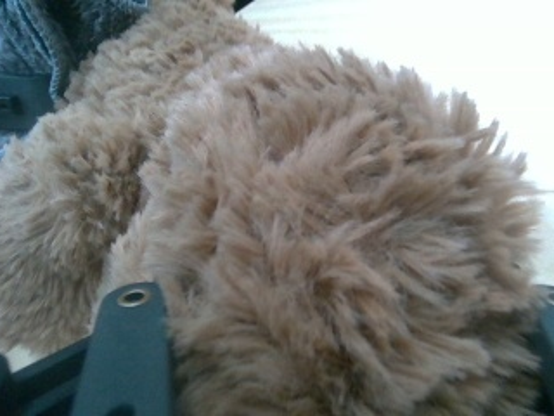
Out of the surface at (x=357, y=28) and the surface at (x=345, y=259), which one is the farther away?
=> the surface at (x=357, y=28)
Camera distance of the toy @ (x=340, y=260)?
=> 2.6 inches
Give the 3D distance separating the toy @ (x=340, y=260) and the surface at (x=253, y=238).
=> 0.6 inches
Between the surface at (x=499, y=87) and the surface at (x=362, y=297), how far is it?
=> 9.3 inches
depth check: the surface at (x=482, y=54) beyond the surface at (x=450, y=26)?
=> no
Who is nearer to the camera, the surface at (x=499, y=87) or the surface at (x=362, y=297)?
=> the surface at (x=362, y=297)
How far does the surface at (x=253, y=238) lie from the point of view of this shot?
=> 2.7 inches
